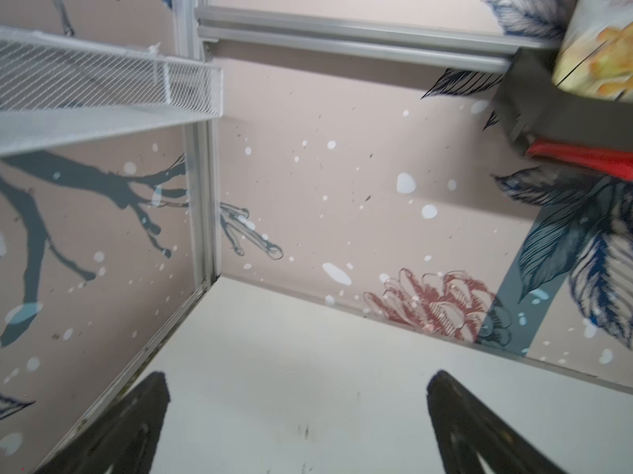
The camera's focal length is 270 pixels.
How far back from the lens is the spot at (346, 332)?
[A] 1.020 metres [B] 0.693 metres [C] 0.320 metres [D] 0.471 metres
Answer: [D] 0.471 metres
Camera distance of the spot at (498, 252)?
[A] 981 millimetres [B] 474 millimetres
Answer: [B] 474 millimetres
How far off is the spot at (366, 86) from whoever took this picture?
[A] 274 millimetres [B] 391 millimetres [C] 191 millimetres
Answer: [B] 391 millimetres
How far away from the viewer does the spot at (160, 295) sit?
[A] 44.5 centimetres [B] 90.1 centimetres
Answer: [A] 44.5 centimetres
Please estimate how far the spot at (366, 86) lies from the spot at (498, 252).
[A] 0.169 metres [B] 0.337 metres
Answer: [B] 0.337 metres
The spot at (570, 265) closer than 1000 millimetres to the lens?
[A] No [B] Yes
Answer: [B] Yes
